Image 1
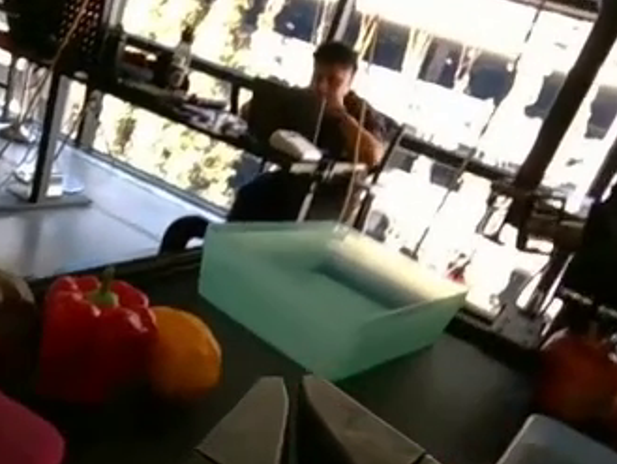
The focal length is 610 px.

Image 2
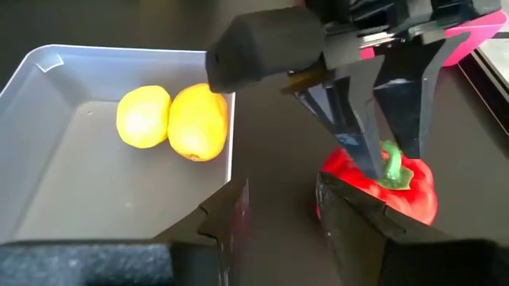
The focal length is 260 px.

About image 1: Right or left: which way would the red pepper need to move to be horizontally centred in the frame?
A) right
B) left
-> A
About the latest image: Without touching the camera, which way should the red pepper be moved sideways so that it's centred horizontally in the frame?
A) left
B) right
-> A
